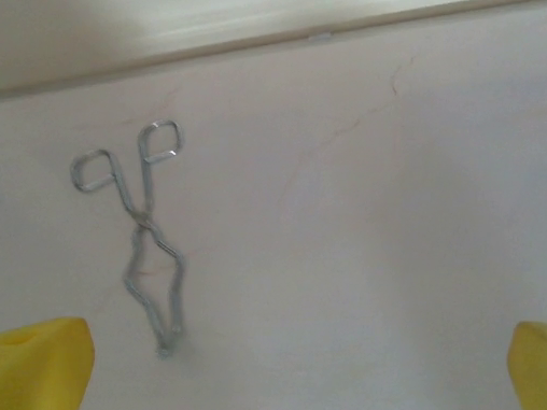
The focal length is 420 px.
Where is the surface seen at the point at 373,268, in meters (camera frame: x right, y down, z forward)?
(0.066, 0.042, 0.280)

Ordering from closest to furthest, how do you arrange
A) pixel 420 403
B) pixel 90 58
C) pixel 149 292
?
pixel 420 403 → pixel 149 292 → pixel 90 58

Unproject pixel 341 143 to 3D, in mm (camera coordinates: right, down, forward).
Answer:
(56, -50, 341)

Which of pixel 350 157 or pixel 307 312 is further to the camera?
pixel 350 157

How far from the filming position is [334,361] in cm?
25.7

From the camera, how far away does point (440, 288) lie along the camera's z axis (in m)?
0.263

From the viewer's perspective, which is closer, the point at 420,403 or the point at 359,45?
the point at 420,403

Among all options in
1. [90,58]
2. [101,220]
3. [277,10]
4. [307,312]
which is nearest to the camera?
[307,312]

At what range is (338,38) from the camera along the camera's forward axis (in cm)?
41.6

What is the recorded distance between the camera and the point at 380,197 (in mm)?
307

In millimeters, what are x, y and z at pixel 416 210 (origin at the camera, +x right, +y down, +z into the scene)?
(101, 4, 295)

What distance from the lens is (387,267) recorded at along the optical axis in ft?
0.913

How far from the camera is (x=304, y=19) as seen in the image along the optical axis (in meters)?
0.436

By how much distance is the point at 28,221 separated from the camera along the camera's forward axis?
1.237 feet

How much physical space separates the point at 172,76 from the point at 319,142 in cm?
18.7

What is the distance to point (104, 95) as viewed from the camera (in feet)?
1.469

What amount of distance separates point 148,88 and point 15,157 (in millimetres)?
146

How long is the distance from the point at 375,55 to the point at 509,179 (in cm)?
17.2

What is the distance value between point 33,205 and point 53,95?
0.150 m

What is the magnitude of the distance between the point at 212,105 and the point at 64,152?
152mm

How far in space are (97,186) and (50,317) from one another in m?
0.115

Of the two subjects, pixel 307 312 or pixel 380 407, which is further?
pixel 307 312

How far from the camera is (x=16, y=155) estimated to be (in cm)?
42.9
